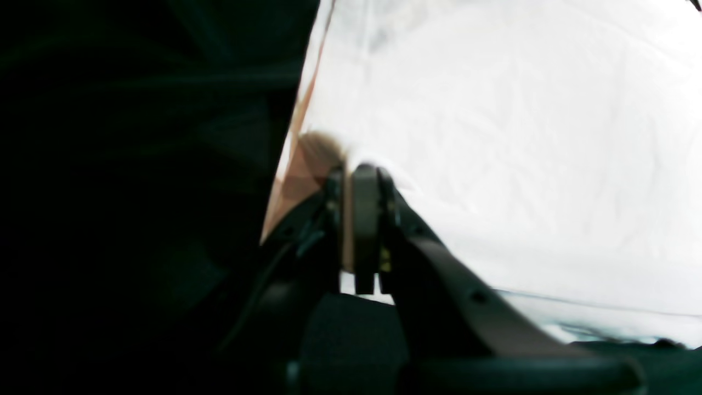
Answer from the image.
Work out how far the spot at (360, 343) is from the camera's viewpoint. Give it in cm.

17.4 centimeters

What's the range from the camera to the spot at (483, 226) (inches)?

7.2 inches

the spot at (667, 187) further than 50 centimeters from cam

No

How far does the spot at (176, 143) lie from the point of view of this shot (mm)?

171 millimeters

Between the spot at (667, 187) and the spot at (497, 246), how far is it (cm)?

16.6 centimeters

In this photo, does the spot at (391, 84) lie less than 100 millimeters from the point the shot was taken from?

No

